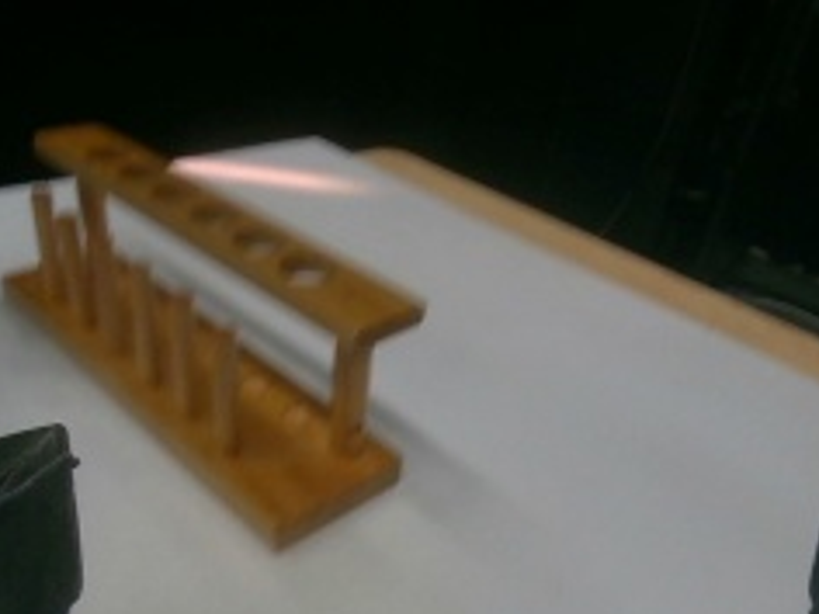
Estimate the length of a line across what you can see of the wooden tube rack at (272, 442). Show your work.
True size ≈ 9.9 cm
Opposite edges: (150, 424), (266, 218)
Apparent size = √((266 - 150)² + (424 - 218)²) = 236 px
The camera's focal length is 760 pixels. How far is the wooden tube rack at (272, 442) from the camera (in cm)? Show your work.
Distance = focal length · true size / apparent size = 760 · 9.9 / 236 = 31.9 cm
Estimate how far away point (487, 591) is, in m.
0.277
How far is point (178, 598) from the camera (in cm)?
26.3
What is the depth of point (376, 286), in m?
0.280
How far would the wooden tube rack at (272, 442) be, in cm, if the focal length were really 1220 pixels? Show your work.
Distance = focal length · true size / apparent size = 1220 · 9.9 / 236 = 51.2 cm
